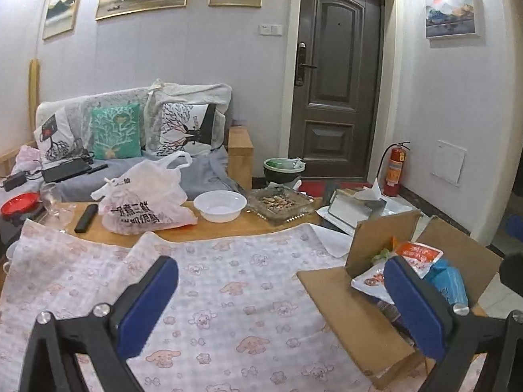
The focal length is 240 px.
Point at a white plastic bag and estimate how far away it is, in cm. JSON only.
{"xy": [141, 201], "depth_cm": 45.3}
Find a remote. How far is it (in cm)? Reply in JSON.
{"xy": [83, 223], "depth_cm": 48.8}
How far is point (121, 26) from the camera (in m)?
1.255
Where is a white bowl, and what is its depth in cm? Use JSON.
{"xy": [217, 205], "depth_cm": 63.6}
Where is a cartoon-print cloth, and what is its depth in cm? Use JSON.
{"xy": [241, 352], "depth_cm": 27.6}
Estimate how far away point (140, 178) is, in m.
0.457
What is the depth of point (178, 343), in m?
0.273
